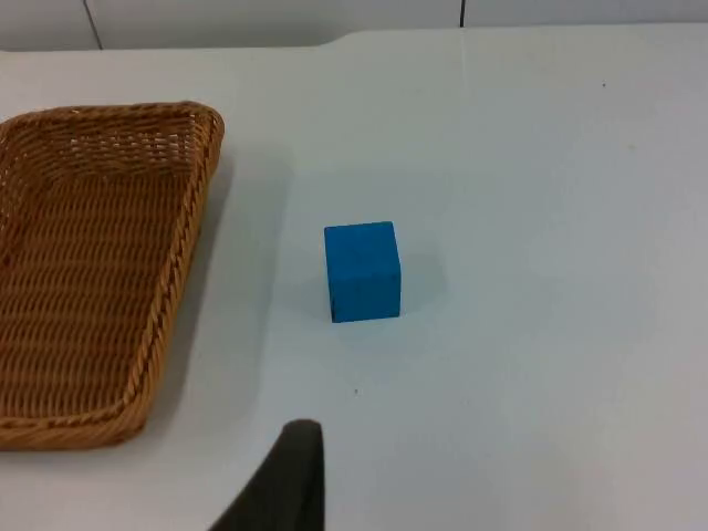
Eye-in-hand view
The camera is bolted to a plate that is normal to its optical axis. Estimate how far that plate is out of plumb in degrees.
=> 49
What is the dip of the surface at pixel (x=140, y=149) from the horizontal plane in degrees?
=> 71
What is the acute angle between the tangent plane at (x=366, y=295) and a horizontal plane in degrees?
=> 88
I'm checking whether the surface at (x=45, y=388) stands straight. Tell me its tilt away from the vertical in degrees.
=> 88
